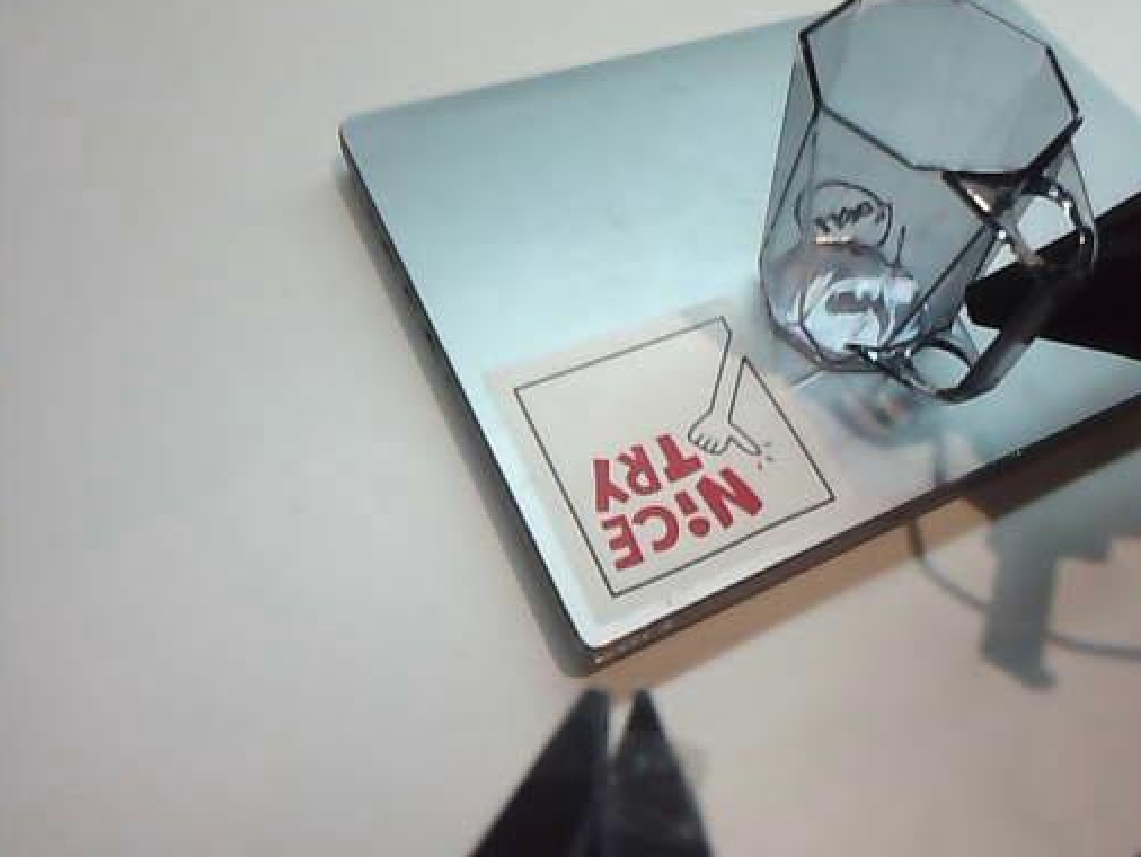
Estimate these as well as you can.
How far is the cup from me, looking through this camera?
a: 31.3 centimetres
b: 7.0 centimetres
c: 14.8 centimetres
a

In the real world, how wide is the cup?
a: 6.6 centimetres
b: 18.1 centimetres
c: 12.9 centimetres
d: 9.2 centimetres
d

